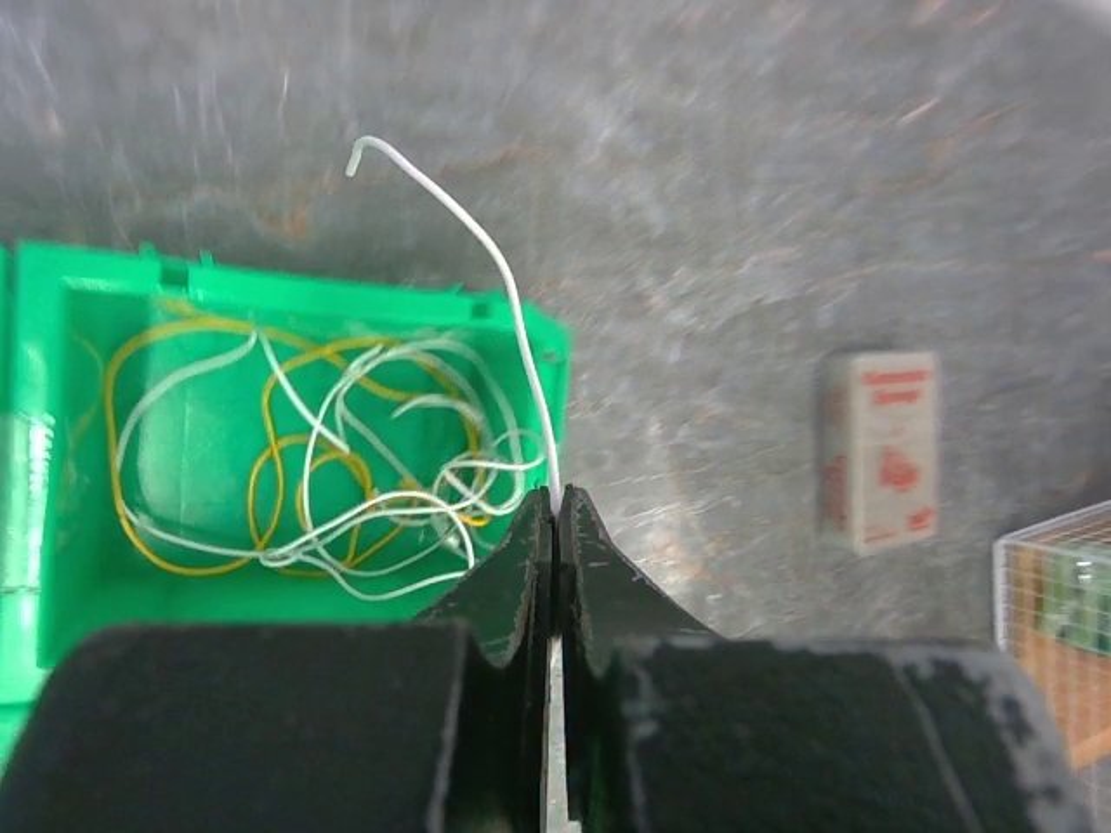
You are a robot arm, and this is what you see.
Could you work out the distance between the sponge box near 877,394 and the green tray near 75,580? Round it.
approximately 37 cm
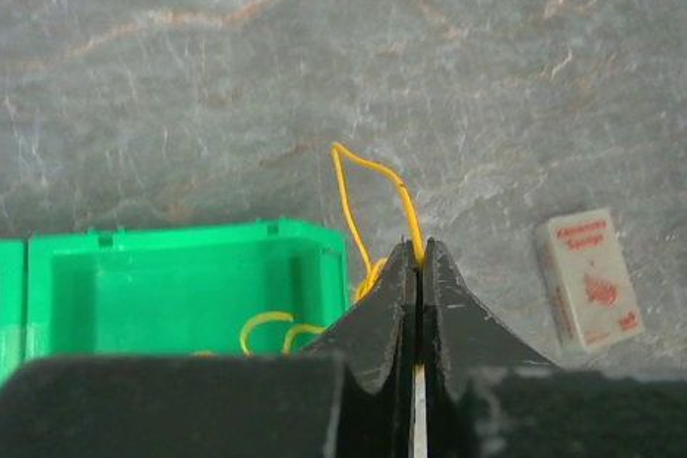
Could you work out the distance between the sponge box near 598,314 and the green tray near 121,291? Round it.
approximately 36 cm
